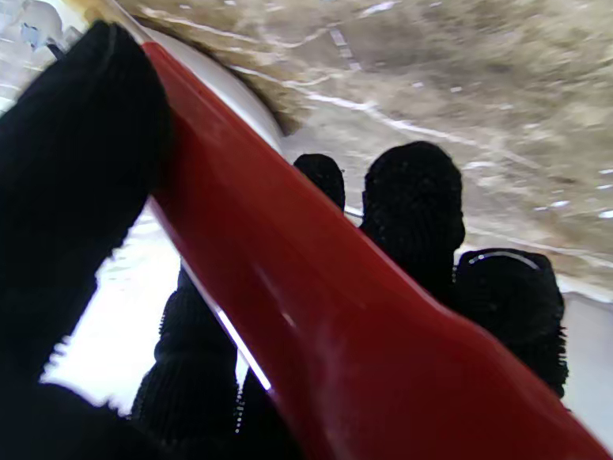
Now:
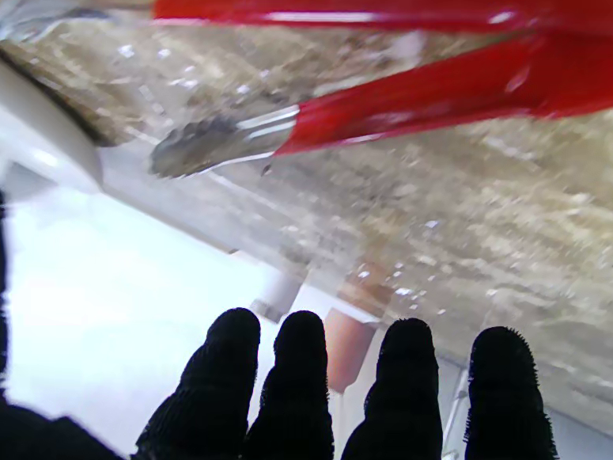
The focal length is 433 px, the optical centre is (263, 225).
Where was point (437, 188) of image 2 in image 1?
out of view
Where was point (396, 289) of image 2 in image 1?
[605, 209]
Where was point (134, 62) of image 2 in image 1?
[326, 2]
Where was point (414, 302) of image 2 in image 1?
out of view
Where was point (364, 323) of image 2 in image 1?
hidden
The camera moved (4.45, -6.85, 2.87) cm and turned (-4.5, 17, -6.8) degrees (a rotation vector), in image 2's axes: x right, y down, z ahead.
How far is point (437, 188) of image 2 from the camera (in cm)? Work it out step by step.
Match in image 1: out of view, so can't triangulate
Depth ≈ 19.0 cm
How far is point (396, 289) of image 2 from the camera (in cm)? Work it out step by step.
Match in image 1: (605, 209)
Lens distortion: small
Without the rotation = (605, 209) rotated by (4.5, -17, 6.8) degrees = (434, 207)
Parallax in y = 207 - 289 = -82 px
Pixels from centre = 207 - 225 = -18 px
Depth = (focal length × move down - pixels from centre × move ahead) / parallax = (433 × (-6.85) - (-18) × 2.87) / (-82) = (-2966.05 - (-51.66)) / (-82) = -2914.39 / (-82) = 35.5 cm
